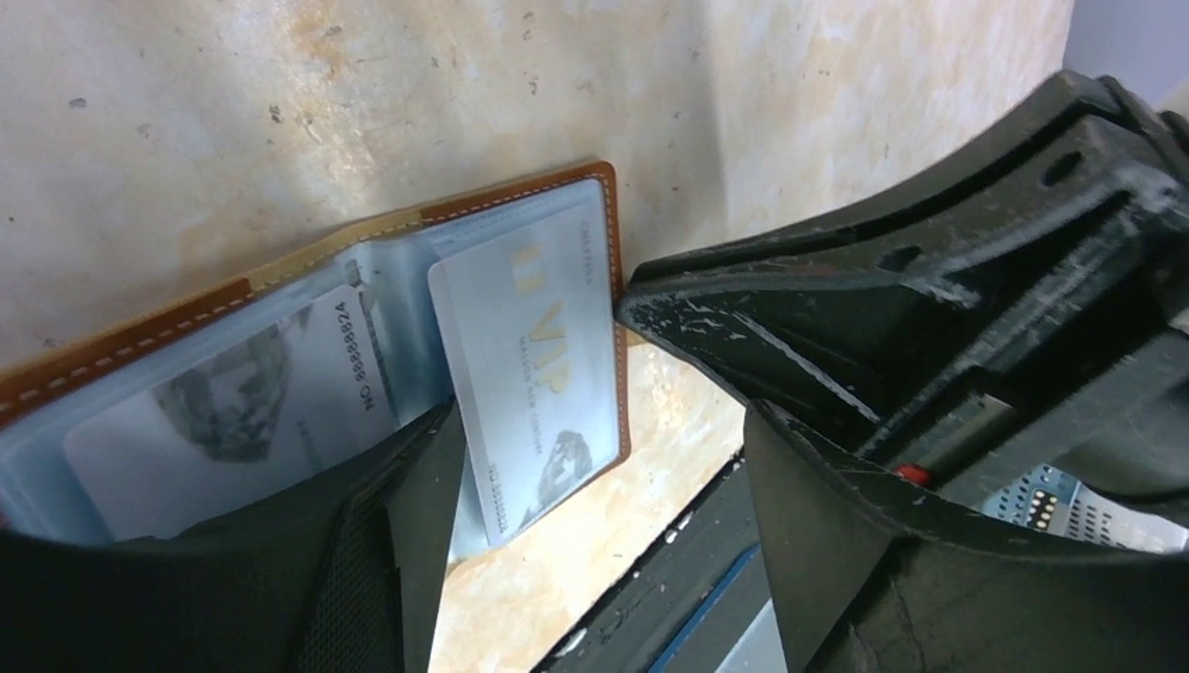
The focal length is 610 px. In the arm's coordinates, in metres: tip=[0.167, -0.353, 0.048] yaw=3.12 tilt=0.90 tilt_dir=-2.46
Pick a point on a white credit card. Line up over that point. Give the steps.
White credit card: pixel (522, 288)
Spot straight below the gripper: (543, 386)
Offset right in the picture ≈ -0.006 m
Offset up in the picture ≈ 0.029 m
Picture right, in the arm's axes = (cos(yaw), sin(yaw)) = (cos(3.12), sin(3.12)) = (-1.000, 0.022)
Picture up, in the arm's axes = (-sin(yaw), cos(yaw)) = (-0.022, -1.000)
Move = offset right × picture right + offset up × picture up = -0.006 × (-1.000, 0.022) + 0.029 × (-0.022, -1.000) = (0.005, -0.029) m
Target = tip + move = (0.167, -0.353) + (0.005, -0.029) = (0.172, -0.382) m
Length of the move = √(0.005² + (-0.029)²) = 0.029 m
Lined up before moving (within 0.02 m)? 0.029 ≥ 0.02, so no
